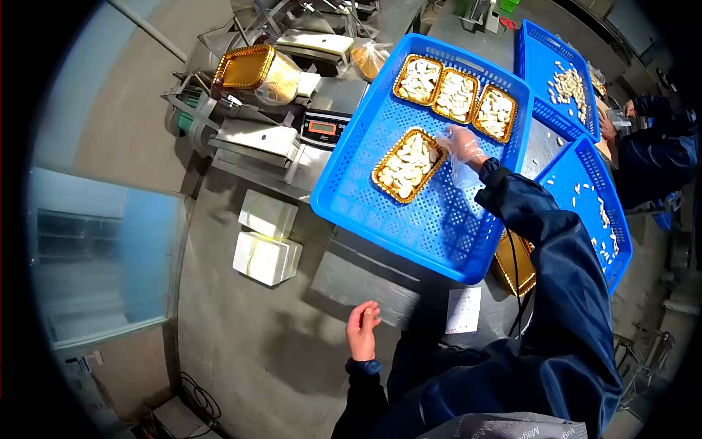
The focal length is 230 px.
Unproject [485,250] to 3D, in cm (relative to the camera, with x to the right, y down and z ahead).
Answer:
(26.2, 6.9, 44.9)

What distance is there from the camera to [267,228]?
123.0 cm

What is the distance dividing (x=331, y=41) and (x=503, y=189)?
27.63 inches

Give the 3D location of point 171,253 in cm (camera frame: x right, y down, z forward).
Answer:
(-184.9, 32.1, 149.2)

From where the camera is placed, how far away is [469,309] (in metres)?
0.604

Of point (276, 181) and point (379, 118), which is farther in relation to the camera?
point (276, 181)

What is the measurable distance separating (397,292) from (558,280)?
1.557 ft

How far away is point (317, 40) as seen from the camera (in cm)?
58.4

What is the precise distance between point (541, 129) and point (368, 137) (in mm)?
667

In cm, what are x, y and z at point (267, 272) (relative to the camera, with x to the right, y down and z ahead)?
(-52.5, 27.6, 107.3)

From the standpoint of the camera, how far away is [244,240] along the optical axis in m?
1.133

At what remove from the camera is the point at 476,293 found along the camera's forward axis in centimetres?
60.3

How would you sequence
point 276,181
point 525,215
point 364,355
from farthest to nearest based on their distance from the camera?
point 276,181 > point 364,355 > point 525,215

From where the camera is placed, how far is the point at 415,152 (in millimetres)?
549

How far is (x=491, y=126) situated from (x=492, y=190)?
29.3cm

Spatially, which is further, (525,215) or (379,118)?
(379,118)

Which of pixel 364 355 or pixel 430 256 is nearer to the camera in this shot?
pixel 364 355

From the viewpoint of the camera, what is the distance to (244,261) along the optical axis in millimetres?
1088

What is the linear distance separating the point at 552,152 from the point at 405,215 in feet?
2.132

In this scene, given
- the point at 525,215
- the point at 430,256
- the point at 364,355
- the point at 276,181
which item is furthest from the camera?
the point at 276,181

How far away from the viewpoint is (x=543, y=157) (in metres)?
0.609

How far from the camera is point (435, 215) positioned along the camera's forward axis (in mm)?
541

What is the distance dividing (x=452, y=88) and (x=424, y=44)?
6.55 inches
